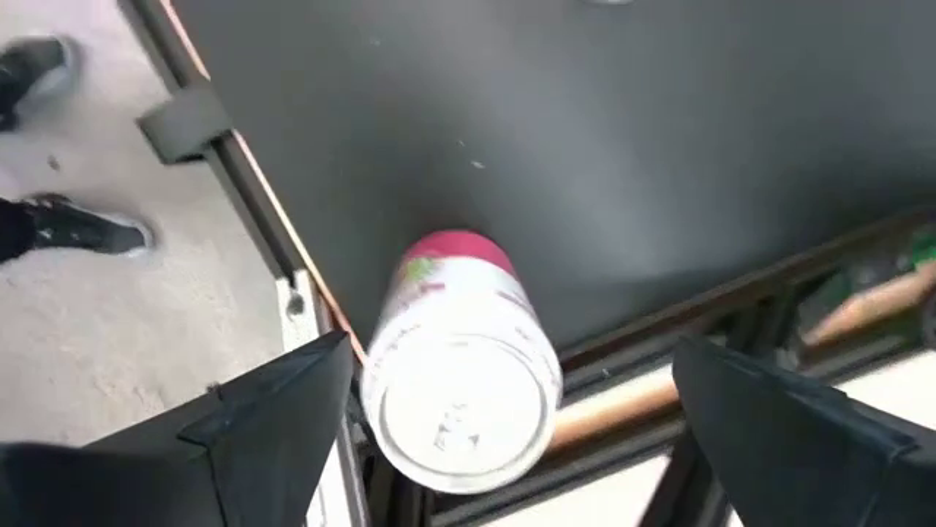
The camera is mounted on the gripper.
The distance separating the pink-sided can from the fingertips is three centimetres.
